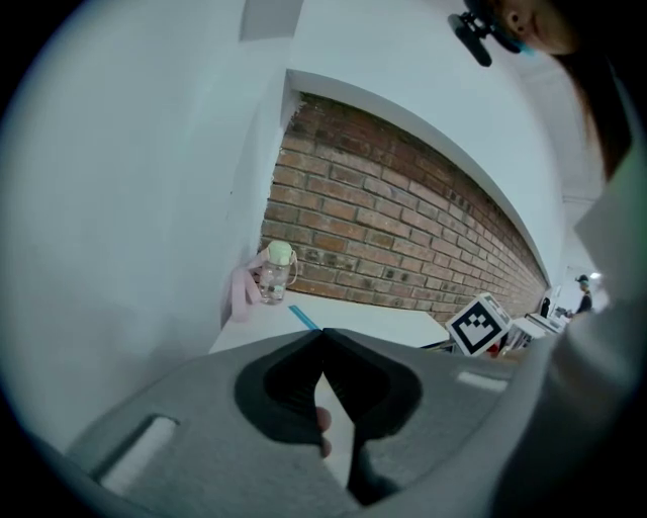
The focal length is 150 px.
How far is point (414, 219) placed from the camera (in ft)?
1.784

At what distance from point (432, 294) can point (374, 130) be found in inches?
30.25

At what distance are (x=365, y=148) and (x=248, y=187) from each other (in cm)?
40.8

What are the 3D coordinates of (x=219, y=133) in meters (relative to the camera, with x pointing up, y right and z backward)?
(0.207, -0.170, -0.181)

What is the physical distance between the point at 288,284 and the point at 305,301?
0.084 m

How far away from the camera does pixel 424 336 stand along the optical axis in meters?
0.466

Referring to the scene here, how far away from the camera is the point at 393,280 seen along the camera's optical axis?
1.970 feet

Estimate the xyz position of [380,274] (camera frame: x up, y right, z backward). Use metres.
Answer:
(-0.067, 0.230, -0.585)

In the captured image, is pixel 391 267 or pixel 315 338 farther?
pixel 391 267

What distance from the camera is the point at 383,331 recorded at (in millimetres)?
455

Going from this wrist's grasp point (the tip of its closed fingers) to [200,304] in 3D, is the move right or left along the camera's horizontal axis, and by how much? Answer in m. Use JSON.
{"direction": "left", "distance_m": 0.242}

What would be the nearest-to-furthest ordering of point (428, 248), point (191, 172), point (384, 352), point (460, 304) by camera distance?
point (384, 352), point (191, 172), point (428, 248), point (460, 304)

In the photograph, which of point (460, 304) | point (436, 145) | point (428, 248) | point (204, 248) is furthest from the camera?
point (460, 304)

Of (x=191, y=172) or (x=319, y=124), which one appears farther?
(x=319, y=124)

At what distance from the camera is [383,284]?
1.964 feet

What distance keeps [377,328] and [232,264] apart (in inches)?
18.99

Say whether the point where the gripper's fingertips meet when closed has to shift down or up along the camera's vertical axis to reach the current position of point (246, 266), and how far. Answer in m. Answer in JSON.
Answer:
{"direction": "up", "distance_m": 0.028}

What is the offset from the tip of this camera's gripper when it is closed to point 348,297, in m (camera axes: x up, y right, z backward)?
(-0.107, 0.093, -0.482)

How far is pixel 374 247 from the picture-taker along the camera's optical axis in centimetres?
55.1

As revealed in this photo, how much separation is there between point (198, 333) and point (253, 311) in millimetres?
162

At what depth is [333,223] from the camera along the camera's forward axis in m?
0.509

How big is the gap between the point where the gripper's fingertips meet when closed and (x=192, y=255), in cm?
25.0

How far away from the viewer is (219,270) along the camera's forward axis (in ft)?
0.992

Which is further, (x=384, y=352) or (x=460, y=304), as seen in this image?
(x=460, y=304)

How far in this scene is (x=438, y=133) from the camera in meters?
0.336

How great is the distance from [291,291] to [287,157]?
18.28 inches

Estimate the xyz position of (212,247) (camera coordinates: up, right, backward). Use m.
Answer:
(0.020, -0.214, -0.260)
